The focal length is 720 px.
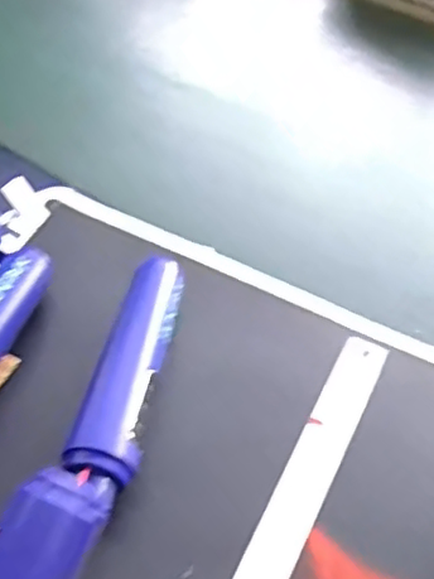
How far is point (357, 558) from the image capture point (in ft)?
1.24

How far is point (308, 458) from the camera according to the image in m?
0.41

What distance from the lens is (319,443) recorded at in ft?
1.38

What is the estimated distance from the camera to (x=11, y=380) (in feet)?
1.42

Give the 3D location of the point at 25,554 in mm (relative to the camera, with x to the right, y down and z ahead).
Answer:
(-64, 90, 231)

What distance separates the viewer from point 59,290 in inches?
18.88

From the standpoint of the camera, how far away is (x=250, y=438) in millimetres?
418

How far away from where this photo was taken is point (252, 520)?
38.6 cm

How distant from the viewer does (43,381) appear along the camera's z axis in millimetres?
451

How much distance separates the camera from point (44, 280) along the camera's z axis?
45.4cm

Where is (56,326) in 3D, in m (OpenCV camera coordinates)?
(-0.105, 0.026, 0.468)
